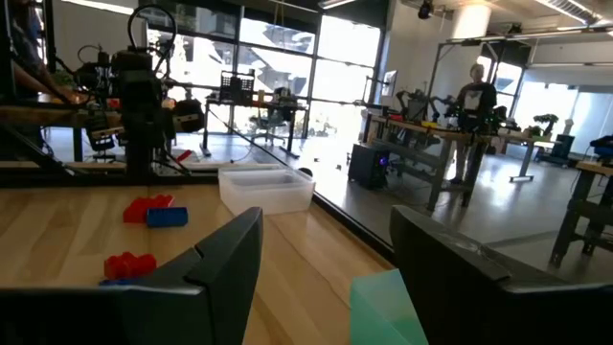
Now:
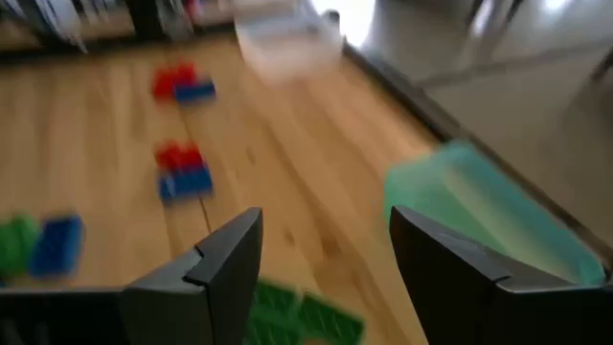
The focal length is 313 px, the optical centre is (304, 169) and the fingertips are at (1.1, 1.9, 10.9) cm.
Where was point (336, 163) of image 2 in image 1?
[300, 290]
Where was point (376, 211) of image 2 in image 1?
[345, 337]
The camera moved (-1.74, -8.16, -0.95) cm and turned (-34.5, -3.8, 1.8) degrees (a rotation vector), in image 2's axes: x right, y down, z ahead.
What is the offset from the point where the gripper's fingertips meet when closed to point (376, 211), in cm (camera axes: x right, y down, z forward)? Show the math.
In image 1: (345, 337)
Lens distortion: small
With the camera's turn undone = (345, 337) rotated by (34.5, 3.8, -1.8) degrees = (363, 134)
Shift in y = 134 - 211 = -77 px
Pixels from centre = 134 - 169 = -35 px
Depth = (focal length × move down - pixels from centre × move ahead) / shift = (313 × (-8.16) - (-35) × (-0.95)) / (-77) = (-2554.08 - 33.25) / (-77) = -2587.33 / (-77) = 33.6 cm
Right of the camera = (x - centre x) × depth / focal length = (376 - 304) × 33.6 / 313 = 7.7 cm
Down from the camera = (y - centre y) × depth / focal length = (211 - 169) × 33.6 / 313 = 4.5 cm
From the fingertips = (right, down, depth) - fingertips = (7.7, 4.5, 33.6) - (1.1, 1.9, 10.9) = (6.6, 2.6, 22.7) cm
Is that point where the fingertips would close? no
